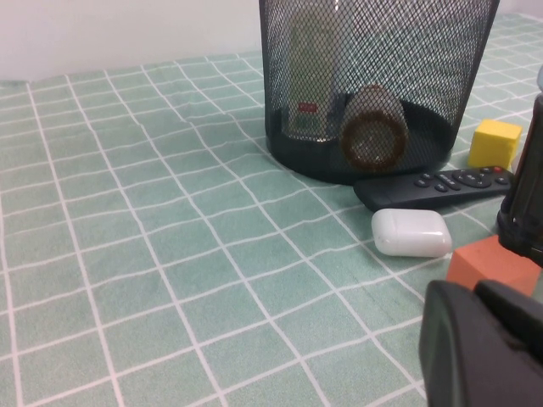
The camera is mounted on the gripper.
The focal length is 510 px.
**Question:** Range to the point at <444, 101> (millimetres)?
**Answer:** around 401 mm

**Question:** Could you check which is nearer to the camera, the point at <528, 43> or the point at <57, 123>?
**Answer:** the point at <57, 123>

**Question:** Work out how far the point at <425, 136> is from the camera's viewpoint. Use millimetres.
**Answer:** around 416 mm

